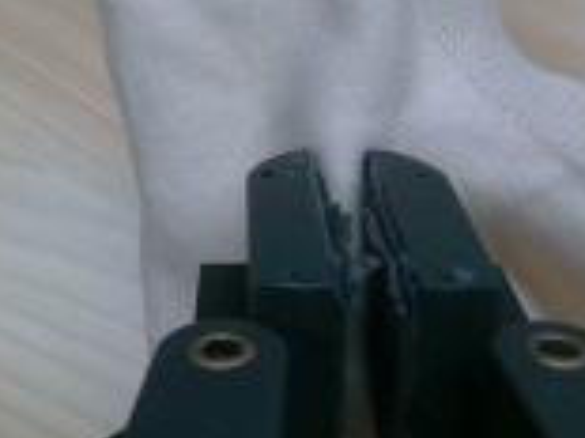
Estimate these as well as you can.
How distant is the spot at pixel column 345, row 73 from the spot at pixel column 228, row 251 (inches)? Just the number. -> 1.3
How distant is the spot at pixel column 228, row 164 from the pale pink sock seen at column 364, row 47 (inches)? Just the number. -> 1.2
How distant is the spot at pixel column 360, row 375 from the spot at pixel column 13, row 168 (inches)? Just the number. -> 5.0
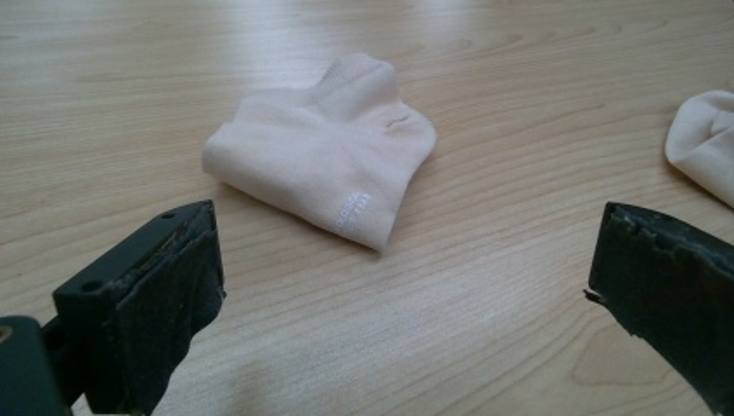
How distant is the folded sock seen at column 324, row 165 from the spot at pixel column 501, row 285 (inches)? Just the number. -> 3.4
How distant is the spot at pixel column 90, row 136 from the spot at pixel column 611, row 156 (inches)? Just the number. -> 10.8
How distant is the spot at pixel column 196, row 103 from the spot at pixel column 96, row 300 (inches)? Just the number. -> 6.8
